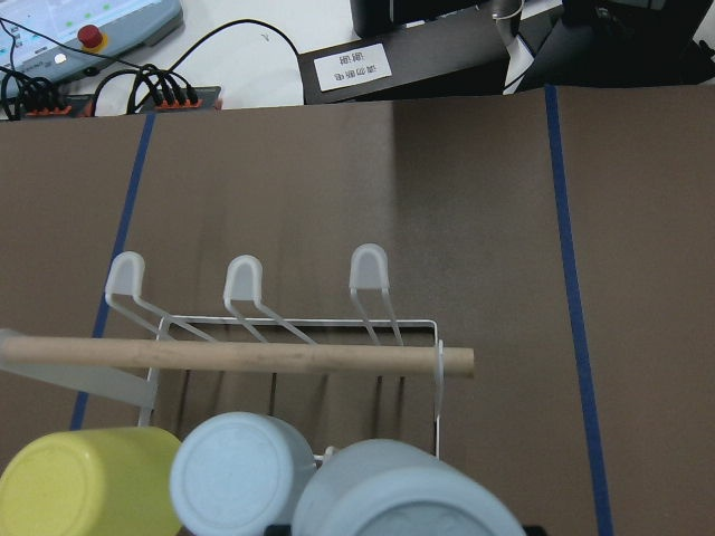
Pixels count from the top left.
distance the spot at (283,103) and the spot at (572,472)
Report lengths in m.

about 0.519 metres

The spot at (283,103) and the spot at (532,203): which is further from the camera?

the spot at (283,103)

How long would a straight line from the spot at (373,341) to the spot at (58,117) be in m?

about 0.514 metres

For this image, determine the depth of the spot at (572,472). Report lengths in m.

about 0.363 metres

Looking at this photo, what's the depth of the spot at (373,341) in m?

about 0.411 metres

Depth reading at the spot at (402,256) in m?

about 0.442 metres

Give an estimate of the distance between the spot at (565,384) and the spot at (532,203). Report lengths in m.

about 0.156 metres

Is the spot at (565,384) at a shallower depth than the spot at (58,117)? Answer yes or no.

yes

